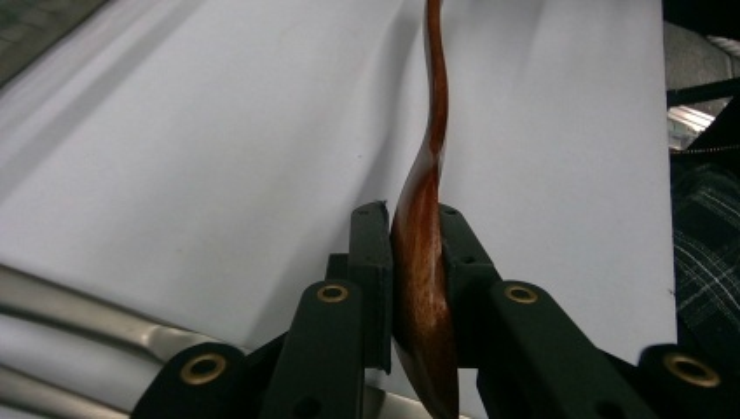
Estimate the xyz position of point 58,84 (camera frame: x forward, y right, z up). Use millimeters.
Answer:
(147, -122, 49)

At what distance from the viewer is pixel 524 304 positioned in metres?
0.07

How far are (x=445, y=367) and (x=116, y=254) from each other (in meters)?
0.11

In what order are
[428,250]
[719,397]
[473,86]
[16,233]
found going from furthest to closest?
[473,86], [16,233], [428,250], [719,397]

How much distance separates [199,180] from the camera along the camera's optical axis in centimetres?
13.7

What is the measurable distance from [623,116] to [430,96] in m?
0.11

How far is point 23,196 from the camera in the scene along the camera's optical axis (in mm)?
125

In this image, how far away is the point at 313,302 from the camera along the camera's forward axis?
0.07 metres

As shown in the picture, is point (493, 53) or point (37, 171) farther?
point (493, 53)

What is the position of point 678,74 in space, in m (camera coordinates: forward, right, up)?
(1.103, 0.904, 0.399)

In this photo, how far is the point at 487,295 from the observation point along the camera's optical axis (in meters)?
0.07

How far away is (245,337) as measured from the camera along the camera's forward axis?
0.12m

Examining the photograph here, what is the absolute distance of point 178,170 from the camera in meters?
0.14

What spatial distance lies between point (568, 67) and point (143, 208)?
0.20 meters

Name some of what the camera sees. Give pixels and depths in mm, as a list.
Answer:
- spoon (423, 254): 83 mm

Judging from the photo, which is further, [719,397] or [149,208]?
[149,208]

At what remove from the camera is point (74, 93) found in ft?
0.48

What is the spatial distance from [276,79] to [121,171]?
0.233 feet
